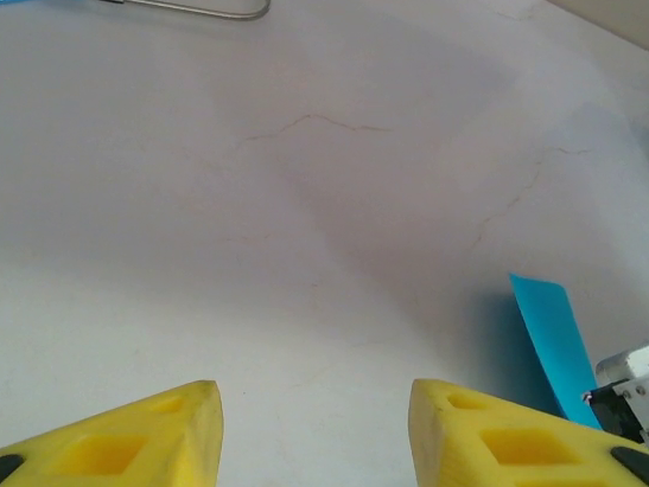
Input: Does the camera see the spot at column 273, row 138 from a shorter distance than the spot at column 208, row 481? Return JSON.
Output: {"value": false}
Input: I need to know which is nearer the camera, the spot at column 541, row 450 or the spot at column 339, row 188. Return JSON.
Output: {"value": "spot at column 541, row 450"}
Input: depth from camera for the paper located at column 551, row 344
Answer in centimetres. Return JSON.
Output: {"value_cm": 32}
